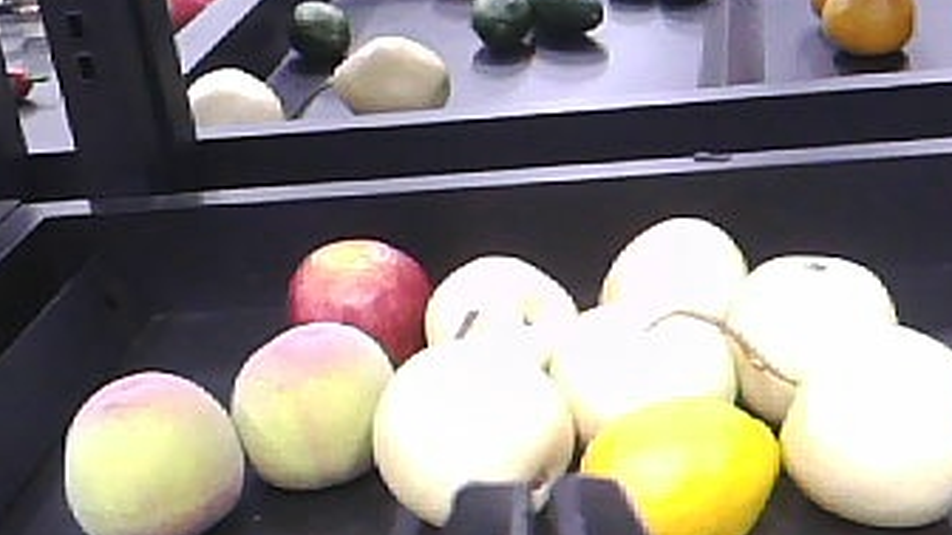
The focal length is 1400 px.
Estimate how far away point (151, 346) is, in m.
0.810
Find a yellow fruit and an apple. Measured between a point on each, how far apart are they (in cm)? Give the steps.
Yellow fruit: at (695, 462), depth ≈ 55.0 cm
Apple: at (361, 284), depth ≈ 71.0 cm
Difference in the image plane ≈ 16.4 cm
Depth difference = 71.0 − 55.0 = 16.0 cm
Total distance = √(difference in the image plane² + depth difference²) = √(16.4² + 16.0²) = 22.9 cm
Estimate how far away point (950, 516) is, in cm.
57.9
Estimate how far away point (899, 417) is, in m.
0.546
